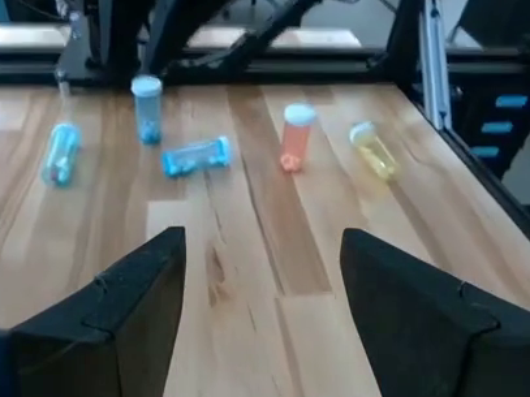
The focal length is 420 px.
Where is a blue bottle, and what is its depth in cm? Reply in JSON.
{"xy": [147, 86], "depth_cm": 38.7}
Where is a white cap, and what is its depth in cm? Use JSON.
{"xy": [301, 115], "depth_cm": 36.4}
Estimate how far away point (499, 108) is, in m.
0.58
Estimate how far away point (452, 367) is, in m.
0.06
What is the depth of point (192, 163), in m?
0.39
